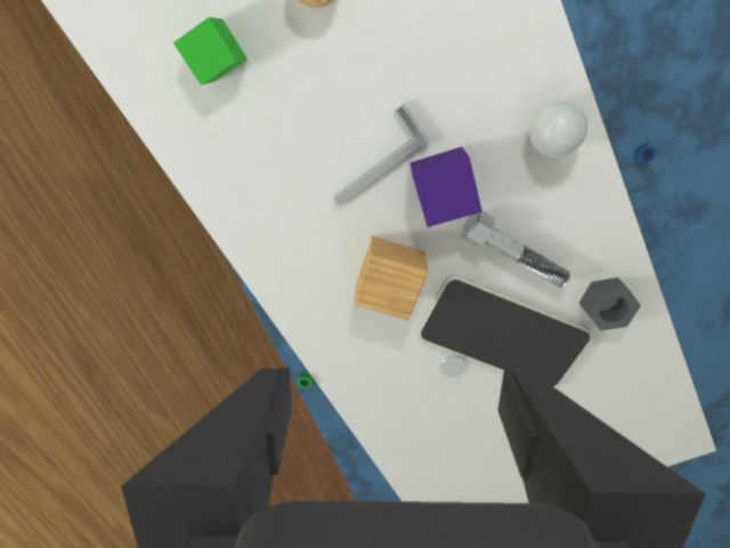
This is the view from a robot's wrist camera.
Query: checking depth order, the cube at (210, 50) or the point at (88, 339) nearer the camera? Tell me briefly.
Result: The cube at (210, 50) is closer to the camera.
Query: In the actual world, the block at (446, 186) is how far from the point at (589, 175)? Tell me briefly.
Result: About 12.5 centimetres, straight-line.
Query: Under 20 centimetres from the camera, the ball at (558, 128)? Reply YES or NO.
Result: NO.
